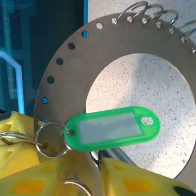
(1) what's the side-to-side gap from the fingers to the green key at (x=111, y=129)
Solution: 1.4cm to the right
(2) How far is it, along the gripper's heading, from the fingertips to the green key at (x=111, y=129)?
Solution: 1.1cm
